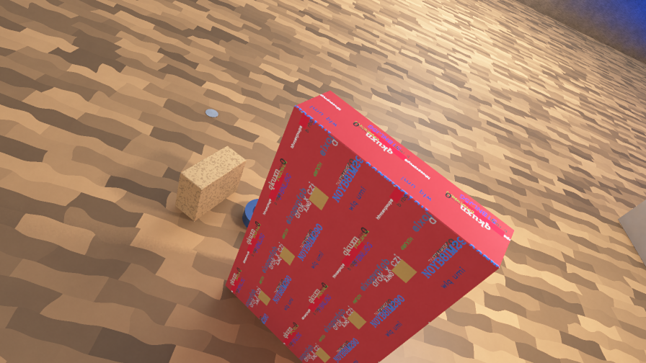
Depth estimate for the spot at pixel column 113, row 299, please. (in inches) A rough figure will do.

roughly 18 inches

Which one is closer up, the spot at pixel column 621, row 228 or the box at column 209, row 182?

the box at column 209, row 182

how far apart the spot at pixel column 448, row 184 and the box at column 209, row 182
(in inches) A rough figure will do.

roughly 14 inches

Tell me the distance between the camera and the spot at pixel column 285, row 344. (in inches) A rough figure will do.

roughly 20 inches

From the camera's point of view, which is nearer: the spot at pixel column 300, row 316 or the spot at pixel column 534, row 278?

the spot at pixel column 300, row 316

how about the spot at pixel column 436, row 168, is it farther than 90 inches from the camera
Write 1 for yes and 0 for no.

0

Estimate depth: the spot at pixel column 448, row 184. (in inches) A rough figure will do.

roughly 13 inches

